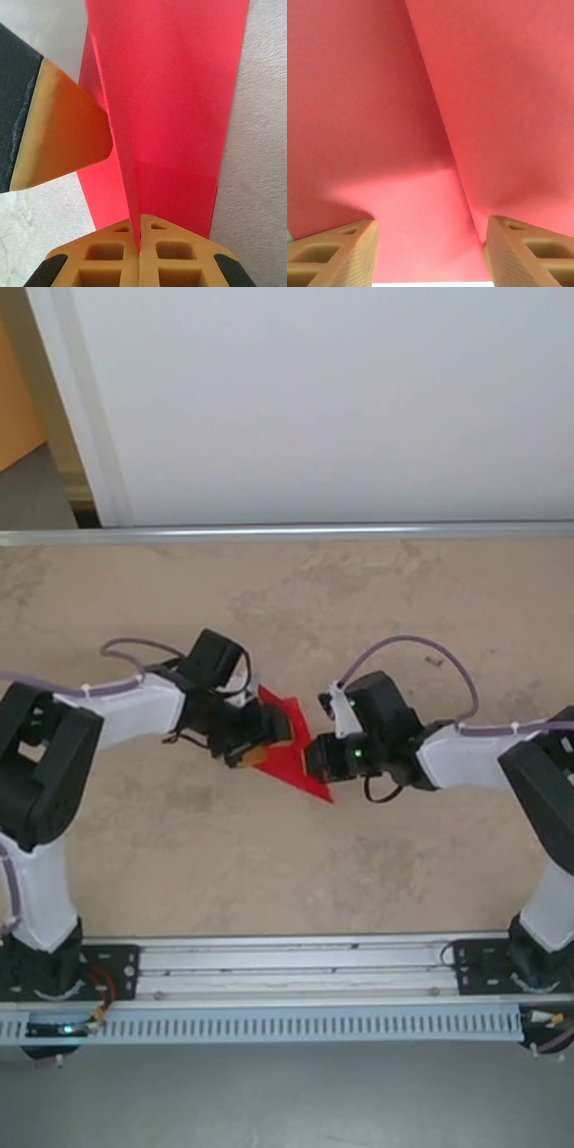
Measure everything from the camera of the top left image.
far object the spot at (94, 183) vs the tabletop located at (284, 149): spot at (94, 183)
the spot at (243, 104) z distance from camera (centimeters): 9.3
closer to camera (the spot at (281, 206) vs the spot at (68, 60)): spot at (281, 206)
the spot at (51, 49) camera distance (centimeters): 16.9
